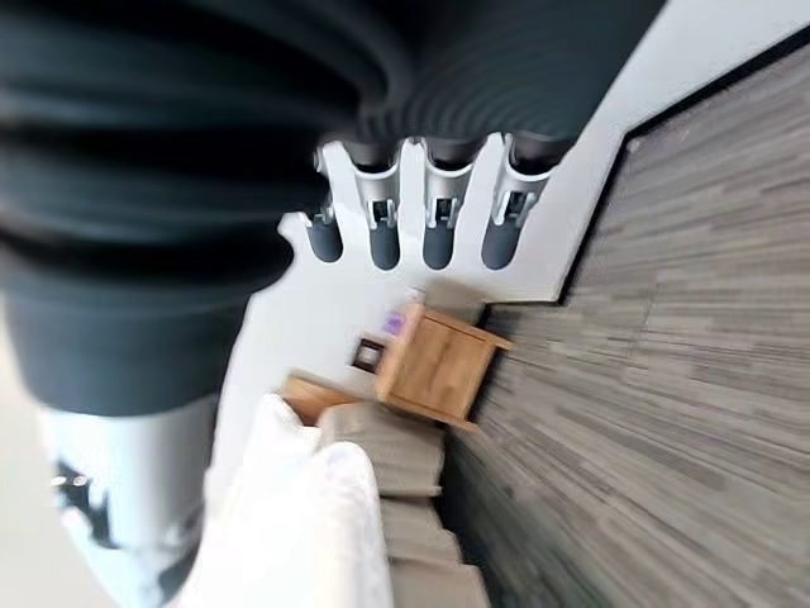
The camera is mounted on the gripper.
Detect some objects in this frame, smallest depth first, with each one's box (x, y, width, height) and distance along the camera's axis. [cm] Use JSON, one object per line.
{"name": "wooden nightstand", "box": [375, 303, 136, 126], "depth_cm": 154.1}
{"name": "purple object", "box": [382, 312, 23, 24], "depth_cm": 174.5}

